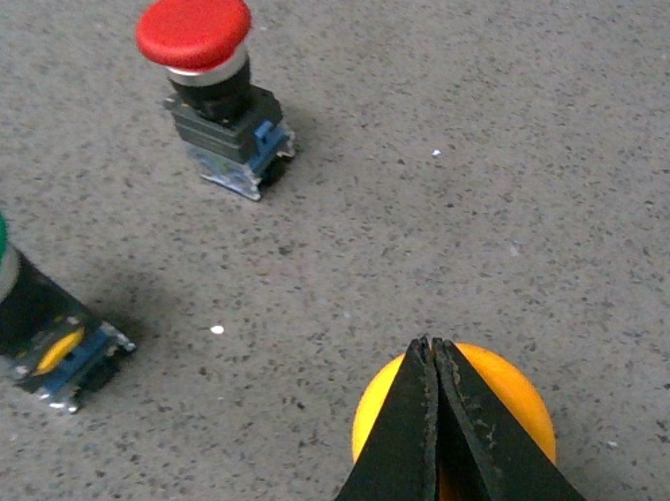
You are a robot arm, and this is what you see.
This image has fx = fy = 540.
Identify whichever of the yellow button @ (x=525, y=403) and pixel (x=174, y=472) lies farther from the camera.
Pixel (x=174, y=472).
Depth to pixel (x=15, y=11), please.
32.6 centimetres.
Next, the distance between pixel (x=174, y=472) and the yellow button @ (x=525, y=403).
12.3 centimetres.
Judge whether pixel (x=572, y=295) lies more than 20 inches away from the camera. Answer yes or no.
No.
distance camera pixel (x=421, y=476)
6.6 centimetres.
